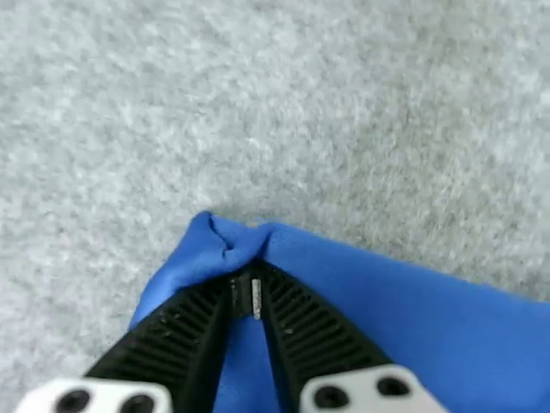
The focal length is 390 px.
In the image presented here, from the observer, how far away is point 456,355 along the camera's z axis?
138 millimetres

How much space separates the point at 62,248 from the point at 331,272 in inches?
3.48

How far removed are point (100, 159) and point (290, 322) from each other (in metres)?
0.078

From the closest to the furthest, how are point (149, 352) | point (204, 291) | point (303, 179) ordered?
point (149, 352) → point (204, 291) → point (303, 179)

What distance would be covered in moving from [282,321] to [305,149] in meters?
0.060

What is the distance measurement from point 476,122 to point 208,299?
0.111 m

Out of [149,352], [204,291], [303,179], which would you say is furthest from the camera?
[303,179]

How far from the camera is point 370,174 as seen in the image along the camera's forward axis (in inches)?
5.40

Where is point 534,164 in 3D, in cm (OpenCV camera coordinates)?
(9.9, -1.4, 14.4)

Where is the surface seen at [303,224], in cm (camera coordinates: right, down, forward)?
(1.4, 0.8, 13.6)

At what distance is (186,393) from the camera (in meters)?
0.077

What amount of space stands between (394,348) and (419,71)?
9.5cm

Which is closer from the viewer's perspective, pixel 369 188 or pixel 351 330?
pixel 351 330

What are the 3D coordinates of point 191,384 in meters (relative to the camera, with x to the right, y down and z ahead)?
(-0.015, 0.037, 0.080)

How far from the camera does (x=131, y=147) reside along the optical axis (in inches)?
4.95

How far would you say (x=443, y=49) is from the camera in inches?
5.31

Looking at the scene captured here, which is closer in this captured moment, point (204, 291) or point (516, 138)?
point (204, 291)

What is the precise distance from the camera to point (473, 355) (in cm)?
13.8

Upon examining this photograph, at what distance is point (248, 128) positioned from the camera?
130mm

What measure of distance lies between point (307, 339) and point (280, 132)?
0.225ft

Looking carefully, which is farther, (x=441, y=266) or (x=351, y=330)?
(x=441, y=266)

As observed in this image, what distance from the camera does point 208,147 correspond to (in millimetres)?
129

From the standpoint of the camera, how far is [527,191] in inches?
5.74
